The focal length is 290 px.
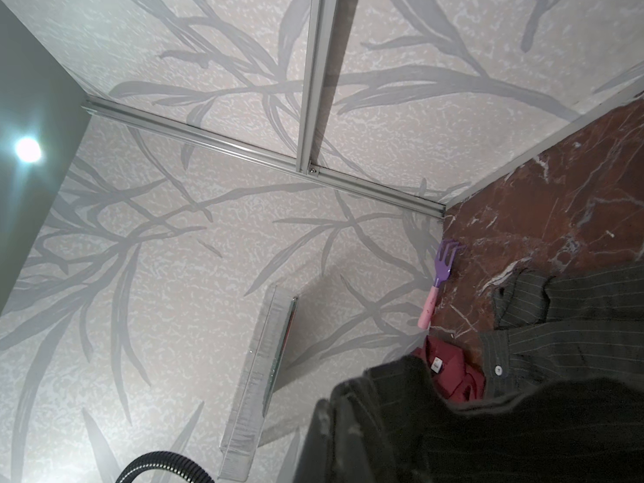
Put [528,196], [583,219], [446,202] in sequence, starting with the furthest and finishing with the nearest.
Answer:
[446,202]
[528,196]
[583,219]

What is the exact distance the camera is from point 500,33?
362 mm

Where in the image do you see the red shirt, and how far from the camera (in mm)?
[460,382], 490 mm

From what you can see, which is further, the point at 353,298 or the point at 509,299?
the point at 353,298

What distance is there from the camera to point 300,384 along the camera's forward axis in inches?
27.89

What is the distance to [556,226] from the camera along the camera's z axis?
40.5 centimetres

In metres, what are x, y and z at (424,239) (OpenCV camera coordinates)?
(0.287, -0.004, 0.813)

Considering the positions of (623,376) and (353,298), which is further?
(353,298)

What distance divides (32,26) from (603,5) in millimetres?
899

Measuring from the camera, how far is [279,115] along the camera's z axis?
62.9 cm

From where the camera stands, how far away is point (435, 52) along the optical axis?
0.408 metres

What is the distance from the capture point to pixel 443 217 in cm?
80.5

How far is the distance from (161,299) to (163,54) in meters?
0.486

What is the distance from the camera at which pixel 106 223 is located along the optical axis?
0.724 metres

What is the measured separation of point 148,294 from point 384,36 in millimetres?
695

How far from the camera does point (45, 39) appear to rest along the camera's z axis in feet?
1.963

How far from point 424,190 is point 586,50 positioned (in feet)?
1.403

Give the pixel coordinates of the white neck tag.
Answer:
(435, 365)

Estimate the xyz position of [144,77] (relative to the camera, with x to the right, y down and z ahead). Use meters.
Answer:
(-0.372, -0.322, 0.631)
